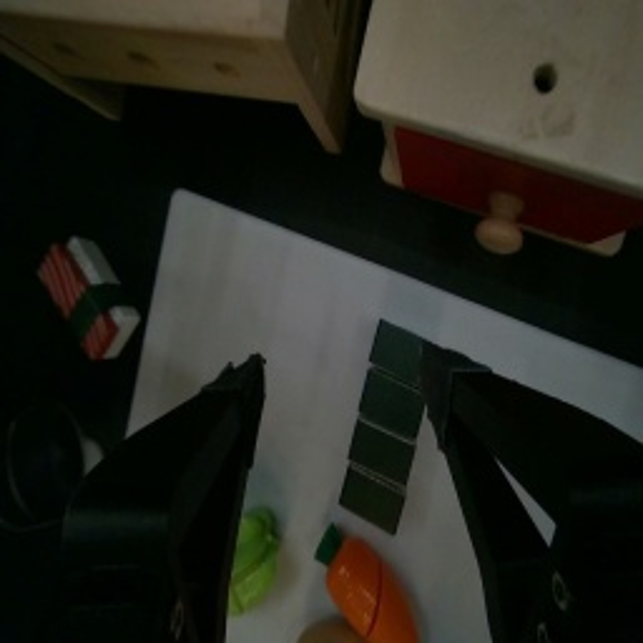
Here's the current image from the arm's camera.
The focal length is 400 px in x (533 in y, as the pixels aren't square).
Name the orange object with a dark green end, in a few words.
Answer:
A toy carrot
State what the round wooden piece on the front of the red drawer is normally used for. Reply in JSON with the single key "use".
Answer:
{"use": "pulling the drawer open and pushing it closed"}
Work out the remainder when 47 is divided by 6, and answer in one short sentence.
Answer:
The remainder when 47 is divided by 6 is 5.
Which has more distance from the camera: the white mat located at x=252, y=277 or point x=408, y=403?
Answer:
the white mat located at x=252, y=277
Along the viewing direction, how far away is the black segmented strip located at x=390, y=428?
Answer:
26.8 cm
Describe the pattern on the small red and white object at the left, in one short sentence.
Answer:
Its red part has thin, pale stripes running along it.
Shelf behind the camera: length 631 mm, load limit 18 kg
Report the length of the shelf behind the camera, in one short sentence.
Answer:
The shelf behind the camera is 631 mm long.
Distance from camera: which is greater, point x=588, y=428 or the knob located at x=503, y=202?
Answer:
the knob located at x=503, y=202
